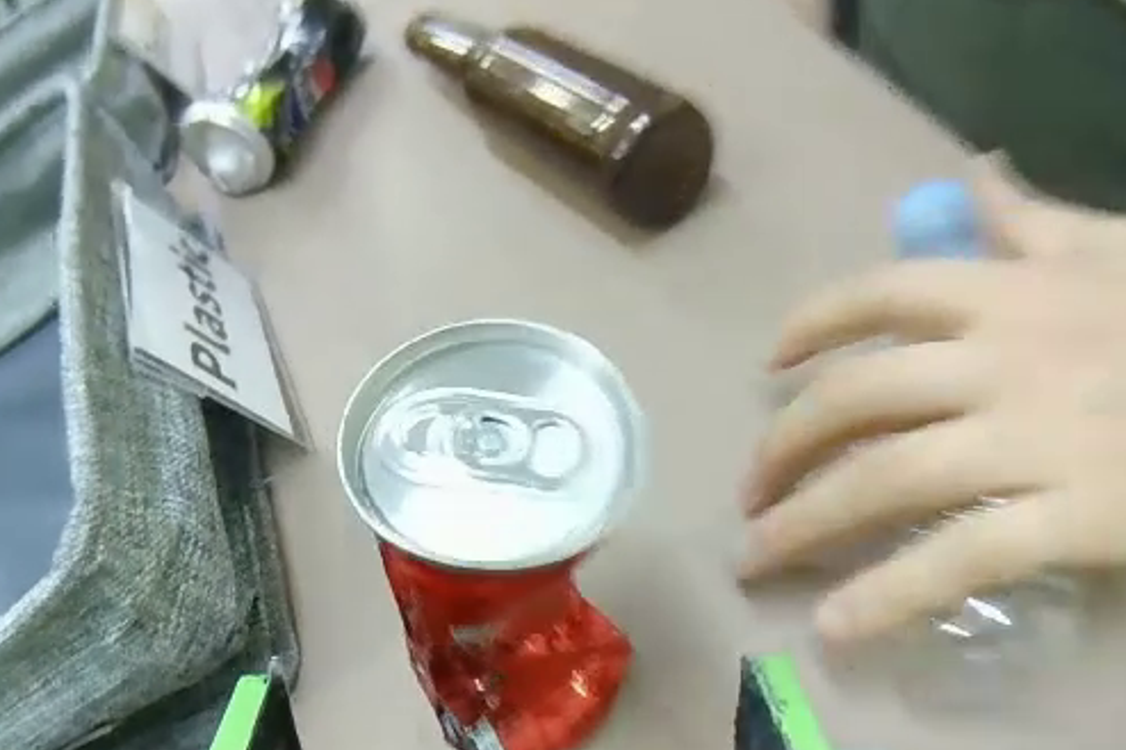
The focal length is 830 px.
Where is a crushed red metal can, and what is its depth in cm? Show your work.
Location: (493, 438)
Endpoints: (391, 582), (636, 489)
Size in the image = sqrt((636 - 391)^2 + (582 - 489)^2) = 262 px
Real size ≈ 4.5 cm
Depth = focal length * real size / size in the image = 830 * 4.5 / 262 = 14.3 cm
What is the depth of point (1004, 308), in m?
0.171
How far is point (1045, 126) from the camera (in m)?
0.288
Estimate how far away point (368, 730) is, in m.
0.244
